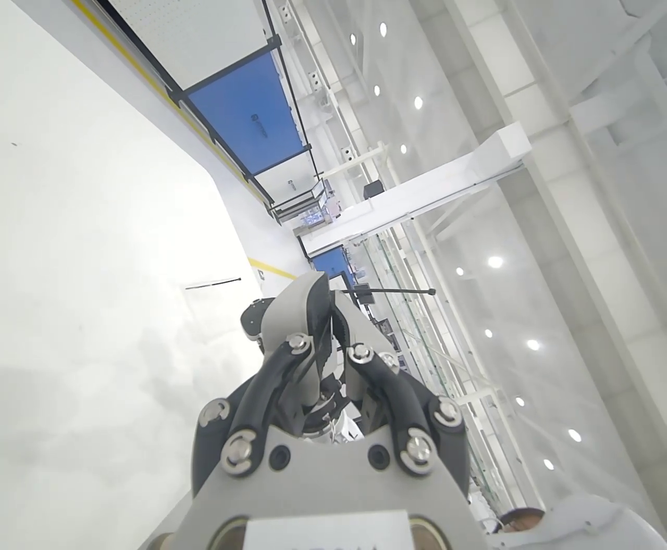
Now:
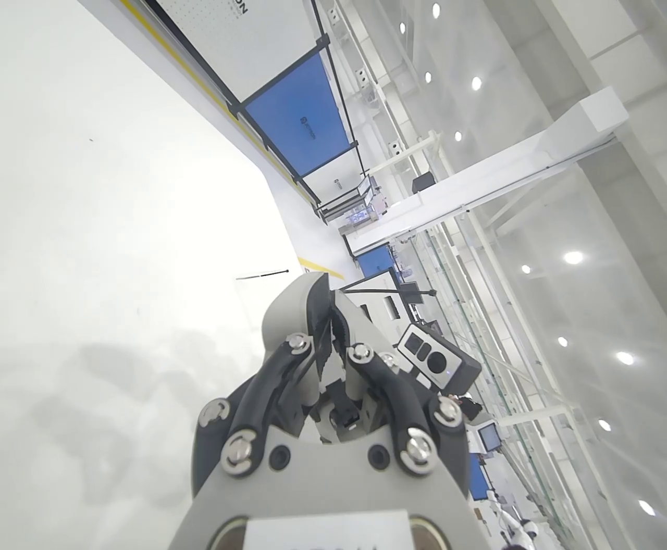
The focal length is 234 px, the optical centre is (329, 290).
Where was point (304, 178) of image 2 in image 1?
[256, 176]
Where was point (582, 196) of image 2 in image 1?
[502, 209]
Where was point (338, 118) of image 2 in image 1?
[290, 118]
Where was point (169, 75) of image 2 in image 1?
[102, 56]
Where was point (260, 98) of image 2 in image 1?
[206, 88]
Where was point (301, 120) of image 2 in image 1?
[252, 117]
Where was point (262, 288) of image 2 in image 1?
[214, 297]
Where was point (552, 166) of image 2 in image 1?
[478, 184]
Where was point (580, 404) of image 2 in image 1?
[502, 386]
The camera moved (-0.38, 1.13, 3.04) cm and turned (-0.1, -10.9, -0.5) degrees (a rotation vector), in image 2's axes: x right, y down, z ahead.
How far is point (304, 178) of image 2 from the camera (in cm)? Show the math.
Match in image 1: (256, 176)
Lens distortion: small
With the camera's turn undone = (256, 176) rotated by (0.1, 10.9, 0.5) degrees = (304, 180)
Parallax in y = 180 - 178 = 2 px, too small to triangulate
Estimated depth ~ 323.0 cm
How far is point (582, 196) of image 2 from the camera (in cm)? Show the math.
Match in image 1: (502, 209)
Lens distortion: too large to triangulate
Estimated depth ~ 267.4 cm
